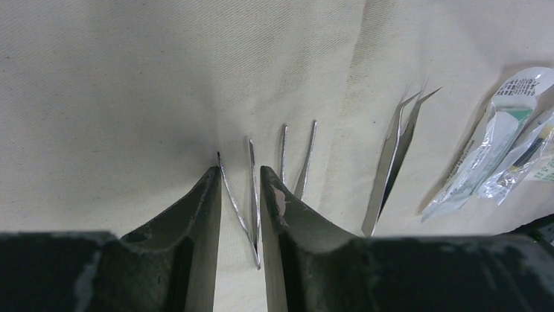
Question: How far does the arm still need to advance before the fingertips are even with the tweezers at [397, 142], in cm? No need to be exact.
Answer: 3

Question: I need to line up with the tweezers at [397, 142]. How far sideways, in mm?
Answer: 91 to the right

